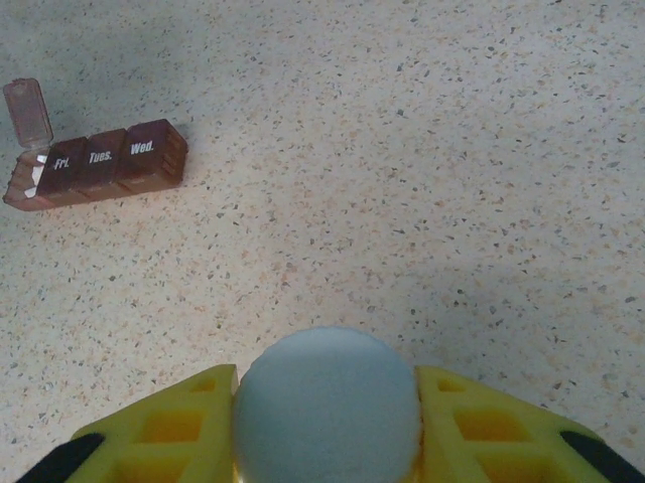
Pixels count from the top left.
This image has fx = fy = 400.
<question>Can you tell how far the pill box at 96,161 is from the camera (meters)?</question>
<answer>~0.23 meters</answer>
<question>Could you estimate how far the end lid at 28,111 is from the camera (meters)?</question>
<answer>~0.24 meters</answer>
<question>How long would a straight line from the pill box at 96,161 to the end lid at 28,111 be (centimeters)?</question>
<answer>~7 centimeters</answer>
